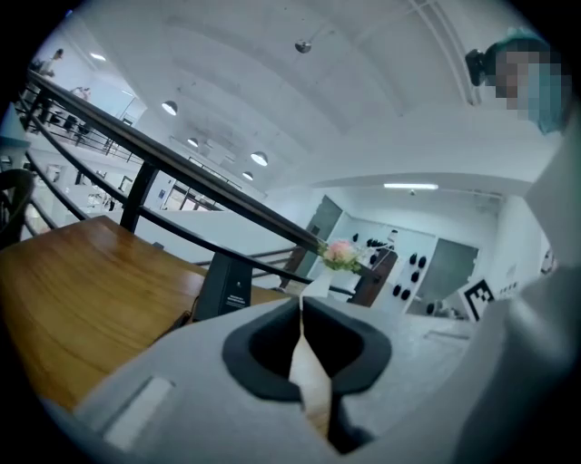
Depth to pixel (326, 198), please. -> Around 4.15 m
Between pixel (341, 211) and pixel (368, 158), which is at greater depth? -> Pixel (341, 211)
How far do you reckon pixel (341, 211) is from pixel (328, 174)? -> Around 2.09 m
Pixel (328, 174) is how far from the camera? -> Around 2.81 m
What distance separates pixel (367, 191) from the camera? -> Around 4.18 m
Pixel (405, 218) — depth? -> Around 3.06 m
In this image, is pixel (271, 283) over 1 m away from the camera? -> Yes
If you stretched a string from pixel (405, 218) straight to pixel (326, 198), how long would it be? -> Around 2.34 m
